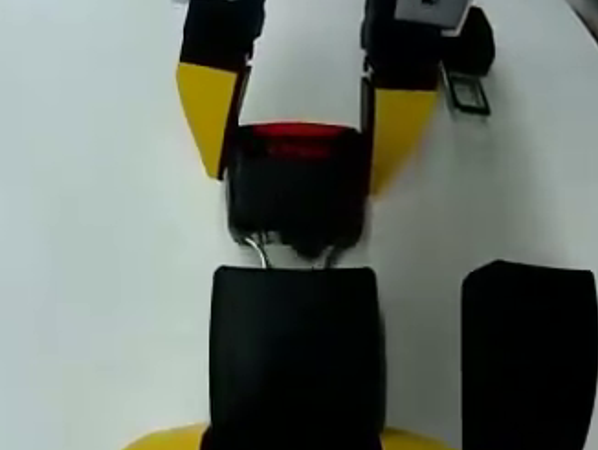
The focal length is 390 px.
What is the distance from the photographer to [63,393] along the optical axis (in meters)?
0.123

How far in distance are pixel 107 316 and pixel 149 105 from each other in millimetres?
106

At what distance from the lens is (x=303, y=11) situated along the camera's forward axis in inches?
8.45

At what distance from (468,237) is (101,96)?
0.197 metres

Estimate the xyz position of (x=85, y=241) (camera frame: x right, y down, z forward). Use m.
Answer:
(-0.092, 0.006, 0.150)

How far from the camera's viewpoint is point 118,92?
18.6 centimetres

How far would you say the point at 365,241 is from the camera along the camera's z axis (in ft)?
0.499

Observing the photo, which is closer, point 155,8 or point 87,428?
point 87,428

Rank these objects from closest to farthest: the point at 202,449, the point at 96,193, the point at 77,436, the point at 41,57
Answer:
the point at 202,449
the point at 77,436
the point at 96,193
the point at 41,57

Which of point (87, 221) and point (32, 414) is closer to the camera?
point (32, 414)

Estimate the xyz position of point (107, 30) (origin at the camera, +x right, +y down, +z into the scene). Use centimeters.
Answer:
(-12.5, -13.1, 21.2)

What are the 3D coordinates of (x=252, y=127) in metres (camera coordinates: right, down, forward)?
(-0.018, -0.038, 0.146)

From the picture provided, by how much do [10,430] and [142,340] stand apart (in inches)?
3.10

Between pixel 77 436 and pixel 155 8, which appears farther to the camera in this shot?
pixel 155 8

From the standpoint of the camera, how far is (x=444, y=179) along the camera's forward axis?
165 mm

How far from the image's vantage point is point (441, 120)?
18.0 cm

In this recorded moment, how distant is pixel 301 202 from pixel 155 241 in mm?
63

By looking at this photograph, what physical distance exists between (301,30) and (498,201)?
0.142 meters

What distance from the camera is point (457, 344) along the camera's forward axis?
0.443 ft

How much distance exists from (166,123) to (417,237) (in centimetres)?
12.6

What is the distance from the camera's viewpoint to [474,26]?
0.183 meters

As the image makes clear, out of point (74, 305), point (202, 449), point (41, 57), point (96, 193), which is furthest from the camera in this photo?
point (41, 57)

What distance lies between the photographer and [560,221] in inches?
6.24
